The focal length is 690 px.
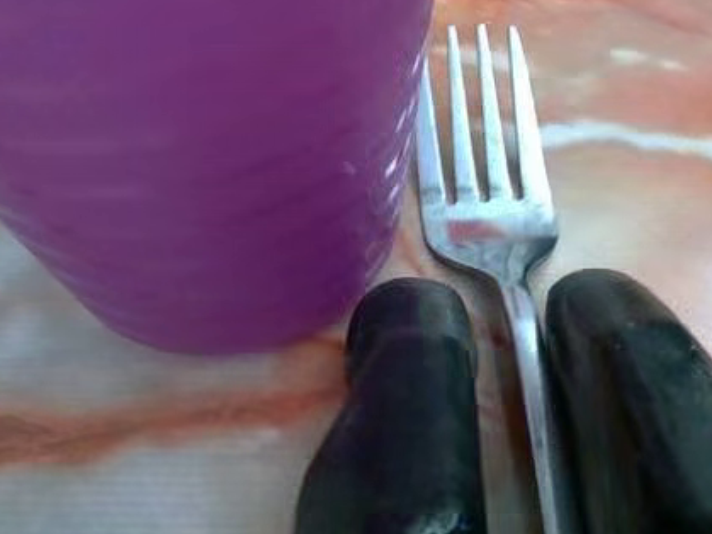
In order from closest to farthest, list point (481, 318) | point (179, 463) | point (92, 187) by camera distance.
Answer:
point (92, 187) < point (179, 463) < point (481, 318)

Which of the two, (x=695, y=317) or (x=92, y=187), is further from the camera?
(x=695, y=317)

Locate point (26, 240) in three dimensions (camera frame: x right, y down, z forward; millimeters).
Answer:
(-39, -3, 83)

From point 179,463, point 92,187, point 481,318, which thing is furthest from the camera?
point 481,318

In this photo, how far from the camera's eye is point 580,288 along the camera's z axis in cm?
10.0

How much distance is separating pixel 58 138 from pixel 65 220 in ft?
0.04

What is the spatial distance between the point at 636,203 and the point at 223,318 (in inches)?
2.93

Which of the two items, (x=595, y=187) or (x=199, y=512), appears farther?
(x=595, y=187)

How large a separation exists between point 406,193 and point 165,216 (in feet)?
0.19

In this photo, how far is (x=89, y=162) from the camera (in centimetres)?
6.4

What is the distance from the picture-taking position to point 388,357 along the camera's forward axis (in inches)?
3.52

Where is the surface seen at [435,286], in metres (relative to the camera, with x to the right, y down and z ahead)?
(0.012, 0.003, 0.102)

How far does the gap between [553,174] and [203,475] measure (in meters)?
0.08

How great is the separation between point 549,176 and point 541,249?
18mm

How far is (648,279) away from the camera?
104 millimetres

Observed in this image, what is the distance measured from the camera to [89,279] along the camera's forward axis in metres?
0.09

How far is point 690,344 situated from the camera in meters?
0.08

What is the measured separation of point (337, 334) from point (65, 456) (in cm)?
4.0

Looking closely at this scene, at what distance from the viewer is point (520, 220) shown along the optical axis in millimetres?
115

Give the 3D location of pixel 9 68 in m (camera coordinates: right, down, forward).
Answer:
(-0.027, -0.015, 0.056)

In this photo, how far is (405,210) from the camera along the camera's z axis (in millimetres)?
120

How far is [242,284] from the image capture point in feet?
0.28
